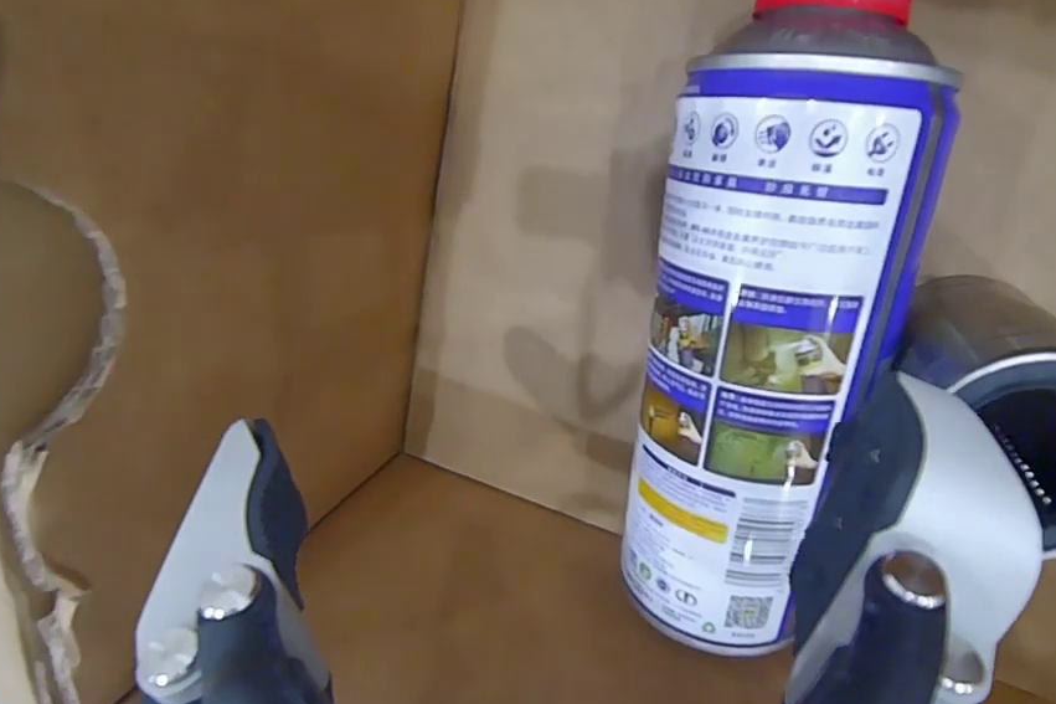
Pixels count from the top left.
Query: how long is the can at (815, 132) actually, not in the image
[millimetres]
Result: approximately 164 millimetres
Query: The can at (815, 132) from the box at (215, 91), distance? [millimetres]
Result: approximately 115 millimetres
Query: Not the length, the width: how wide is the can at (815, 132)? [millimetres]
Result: approximately 59 millimetres
